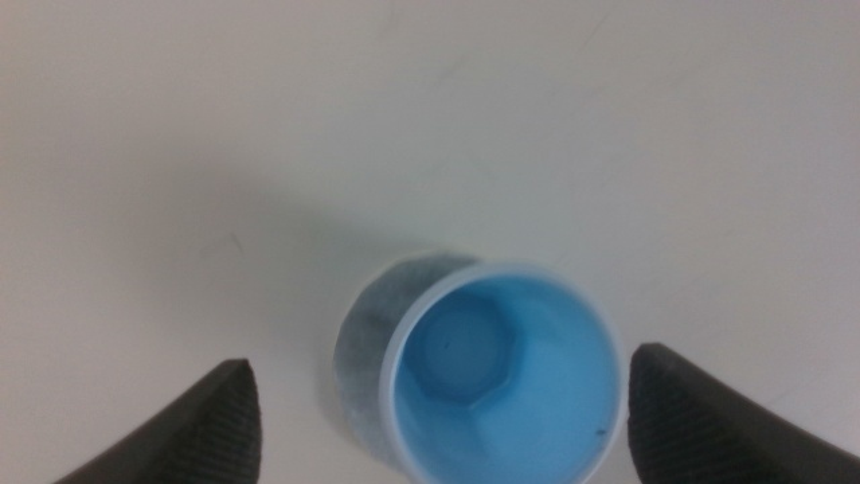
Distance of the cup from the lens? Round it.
0.25 m

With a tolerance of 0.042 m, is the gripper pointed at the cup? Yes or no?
no

